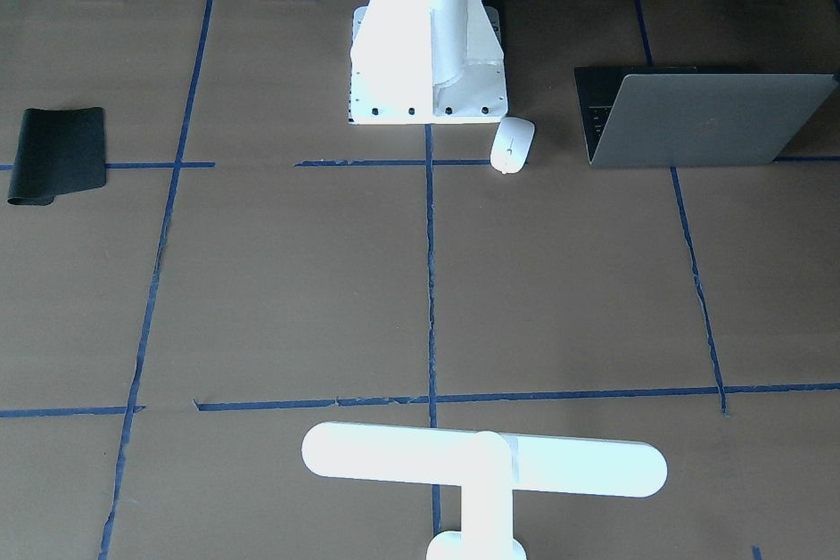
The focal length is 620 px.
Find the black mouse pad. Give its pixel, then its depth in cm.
(58, 152), 97.5 cm
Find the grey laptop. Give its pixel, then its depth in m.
(639, 116), 0.877 m
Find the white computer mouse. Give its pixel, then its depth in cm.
(512, 142), 99.2 cm
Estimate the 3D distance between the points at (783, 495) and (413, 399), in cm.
50.4
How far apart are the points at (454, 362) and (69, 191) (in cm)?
65.3
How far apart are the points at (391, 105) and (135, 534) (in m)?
0.731
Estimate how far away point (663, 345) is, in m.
0.884
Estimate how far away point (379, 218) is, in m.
0.954
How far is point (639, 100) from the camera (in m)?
0.840
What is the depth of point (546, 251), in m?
0.939
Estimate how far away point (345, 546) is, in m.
0.755
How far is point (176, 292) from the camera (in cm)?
88.1
